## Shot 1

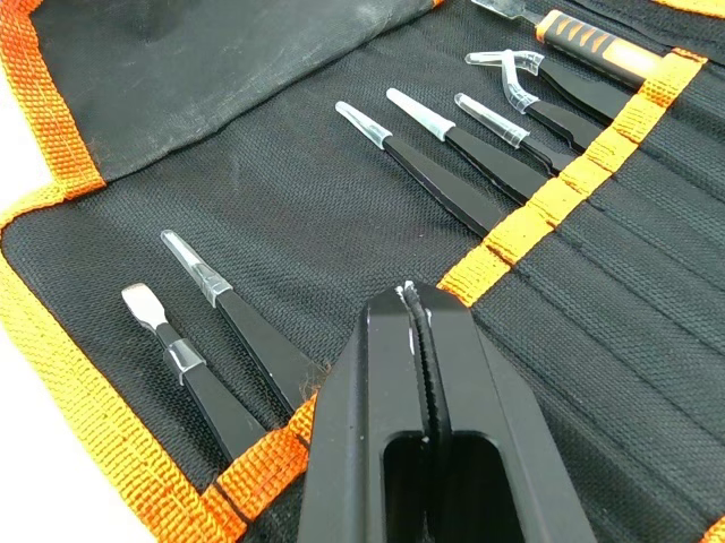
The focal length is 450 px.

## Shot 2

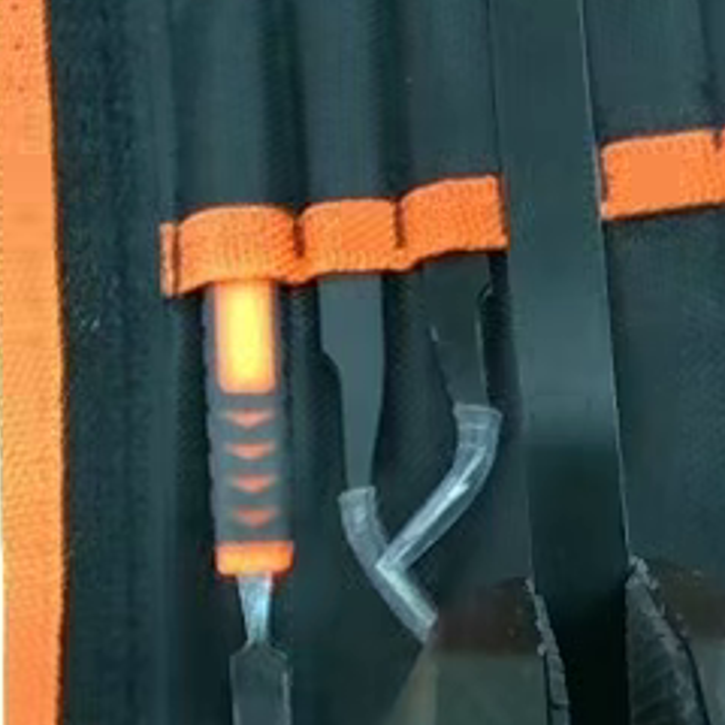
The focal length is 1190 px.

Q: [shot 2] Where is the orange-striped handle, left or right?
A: left
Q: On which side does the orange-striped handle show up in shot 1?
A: right
